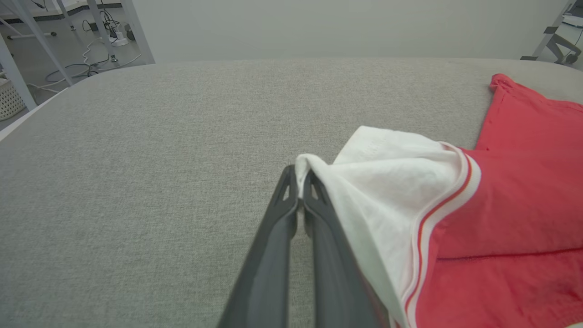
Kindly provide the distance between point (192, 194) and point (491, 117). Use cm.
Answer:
roughly 33.4 cm
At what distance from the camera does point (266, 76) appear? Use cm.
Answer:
roughly 33.3 cm
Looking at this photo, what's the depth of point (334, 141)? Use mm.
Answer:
roughly 227 mm
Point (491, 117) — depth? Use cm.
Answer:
roughly 25.4 cm
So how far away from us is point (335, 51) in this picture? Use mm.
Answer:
roughly 639 mm
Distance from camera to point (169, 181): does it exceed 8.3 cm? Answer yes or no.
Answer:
yes
